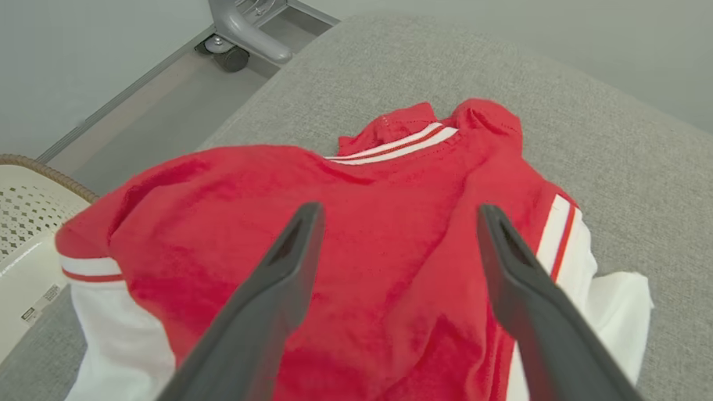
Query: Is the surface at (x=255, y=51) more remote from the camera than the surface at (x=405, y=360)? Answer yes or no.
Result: yes
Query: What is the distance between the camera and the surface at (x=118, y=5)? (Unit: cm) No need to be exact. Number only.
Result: 52
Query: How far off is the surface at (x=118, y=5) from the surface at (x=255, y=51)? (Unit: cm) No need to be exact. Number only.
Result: 24
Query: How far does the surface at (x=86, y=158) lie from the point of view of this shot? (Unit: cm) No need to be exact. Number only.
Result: 65
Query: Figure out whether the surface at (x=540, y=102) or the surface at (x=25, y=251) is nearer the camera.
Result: surface at (x=540, y=102)
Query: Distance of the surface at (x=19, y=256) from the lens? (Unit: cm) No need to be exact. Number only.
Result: 52
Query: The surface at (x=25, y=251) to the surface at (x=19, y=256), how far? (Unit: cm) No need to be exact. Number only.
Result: 1
